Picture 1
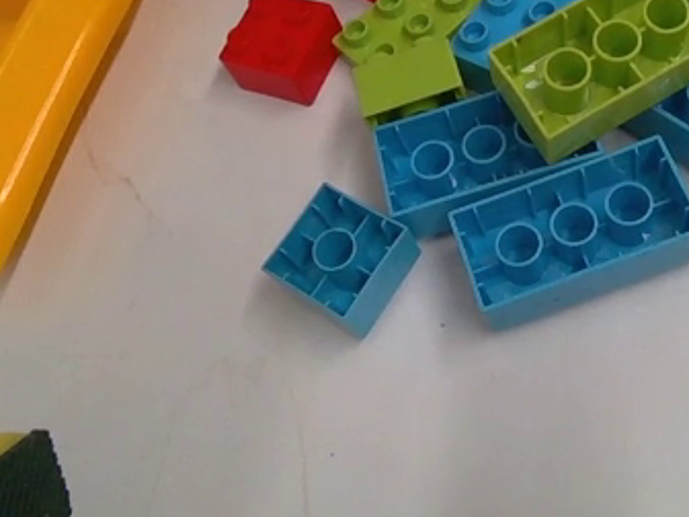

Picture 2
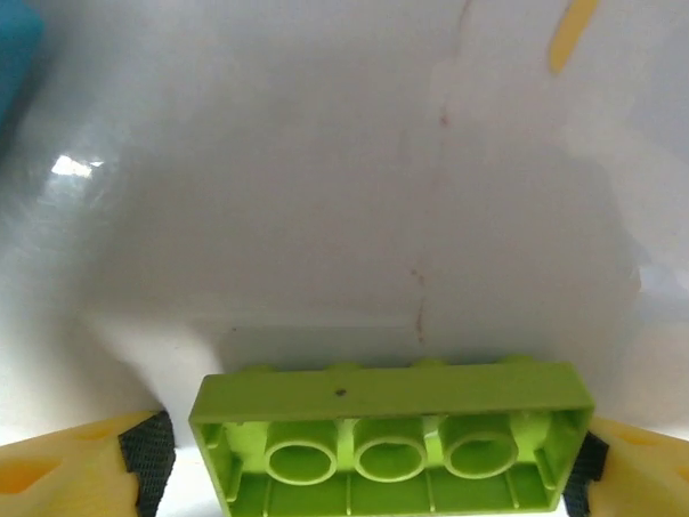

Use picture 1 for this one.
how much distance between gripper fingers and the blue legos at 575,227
My estimate: 14 cm.
